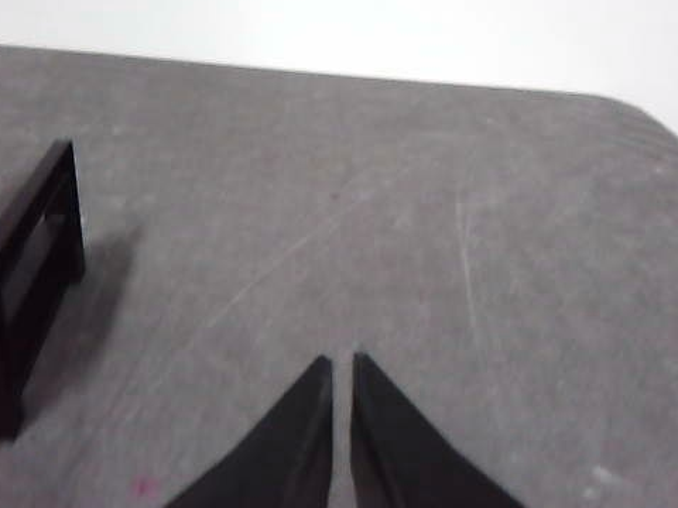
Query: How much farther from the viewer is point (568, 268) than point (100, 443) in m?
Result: Around 0.156 metres, I think.
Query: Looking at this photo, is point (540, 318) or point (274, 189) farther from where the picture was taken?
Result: Point (274, 189), by depth.
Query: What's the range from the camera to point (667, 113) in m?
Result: It's about 0.769 metres away.
